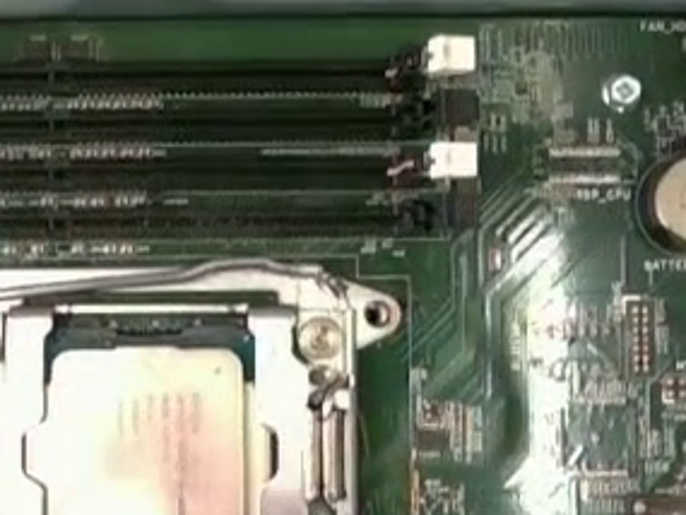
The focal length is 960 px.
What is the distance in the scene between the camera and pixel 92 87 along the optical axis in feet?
0.638

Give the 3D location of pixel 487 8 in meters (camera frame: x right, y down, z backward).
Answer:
(0.029, -0.052, -0.209)

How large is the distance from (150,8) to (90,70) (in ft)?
0.059

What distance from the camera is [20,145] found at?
19.3 cm

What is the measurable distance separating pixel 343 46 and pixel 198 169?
40 millimetres

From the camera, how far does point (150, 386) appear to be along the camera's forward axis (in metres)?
0.185

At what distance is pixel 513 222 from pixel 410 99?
34 mm

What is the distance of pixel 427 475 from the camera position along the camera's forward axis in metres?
0.200

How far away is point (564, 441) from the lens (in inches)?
8.08

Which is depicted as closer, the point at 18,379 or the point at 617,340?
the point at 18,379

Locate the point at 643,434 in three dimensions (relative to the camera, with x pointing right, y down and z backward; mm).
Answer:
(61, 37, -208)

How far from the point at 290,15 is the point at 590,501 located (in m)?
0.119

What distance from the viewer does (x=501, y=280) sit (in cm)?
20.6

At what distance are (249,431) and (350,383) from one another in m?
0.023

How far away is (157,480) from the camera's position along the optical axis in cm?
18.4

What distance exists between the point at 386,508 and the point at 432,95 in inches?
3.29

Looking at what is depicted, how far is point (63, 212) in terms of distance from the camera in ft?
0.624

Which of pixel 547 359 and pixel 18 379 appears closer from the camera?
pixel 18 379

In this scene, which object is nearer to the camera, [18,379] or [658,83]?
[18,379]

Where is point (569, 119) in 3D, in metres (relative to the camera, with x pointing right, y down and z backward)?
(0.046, -0.029, -0.212)

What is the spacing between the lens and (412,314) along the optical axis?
0.666ft
